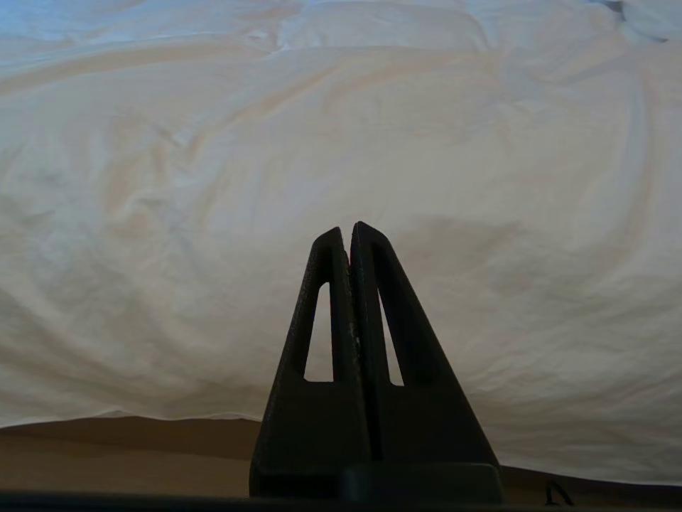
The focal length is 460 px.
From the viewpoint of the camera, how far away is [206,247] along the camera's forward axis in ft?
1.20

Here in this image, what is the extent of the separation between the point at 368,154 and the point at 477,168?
90 millimetres

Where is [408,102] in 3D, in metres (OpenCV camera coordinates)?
(0.068, -0.154, 0.474)

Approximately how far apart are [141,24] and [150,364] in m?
0.59

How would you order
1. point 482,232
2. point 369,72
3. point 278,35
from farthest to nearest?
point 278,35, point 369,72, point 482,232

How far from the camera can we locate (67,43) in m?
0.64

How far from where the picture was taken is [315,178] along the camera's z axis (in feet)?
1.27

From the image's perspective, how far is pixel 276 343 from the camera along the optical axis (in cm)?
35.6

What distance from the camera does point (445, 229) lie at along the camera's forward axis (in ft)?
1.17

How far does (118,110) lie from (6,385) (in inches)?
11.48

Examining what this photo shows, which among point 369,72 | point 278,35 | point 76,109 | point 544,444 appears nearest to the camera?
point 544,444

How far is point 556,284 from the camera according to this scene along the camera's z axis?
1.148 feet

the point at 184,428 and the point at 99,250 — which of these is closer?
the point at 99,250

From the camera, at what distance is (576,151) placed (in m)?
0.39

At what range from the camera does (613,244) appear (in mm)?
352

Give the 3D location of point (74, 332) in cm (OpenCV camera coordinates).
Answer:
(-22.8, 6.6, 37.9)

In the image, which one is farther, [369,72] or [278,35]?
[278,35]

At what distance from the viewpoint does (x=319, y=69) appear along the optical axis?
21.66 inches

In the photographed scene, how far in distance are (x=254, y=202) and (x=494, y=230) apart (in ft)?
0.62

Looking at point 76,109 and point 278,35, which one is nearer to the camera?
point 76,109

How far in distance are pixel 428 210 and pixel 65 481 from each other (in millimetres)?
773

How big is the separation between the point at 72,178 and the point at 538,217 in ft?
1.27

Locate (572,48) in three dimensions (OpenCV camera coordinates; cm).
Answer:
(29.4, -26.4, 61.3)
